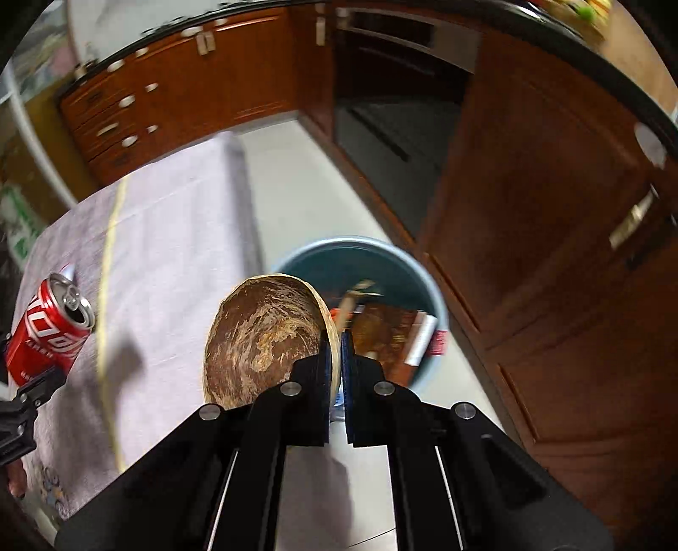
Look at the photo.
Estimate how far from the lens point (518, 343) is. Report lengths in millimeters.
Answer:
approx. 451 millimeters
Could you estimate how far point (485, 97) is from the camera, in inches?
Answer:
approx. 12.2 inches
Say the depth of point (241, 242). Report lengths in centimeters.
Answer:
approx. 29.4 centimeters
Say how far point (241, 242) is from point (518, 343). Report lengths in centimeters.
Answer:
approx. 56.6 centimeters
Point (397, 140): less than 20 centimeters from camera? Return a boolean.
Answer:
false
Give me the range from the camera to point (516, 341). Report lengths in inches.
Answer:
approx. 18.0 inches
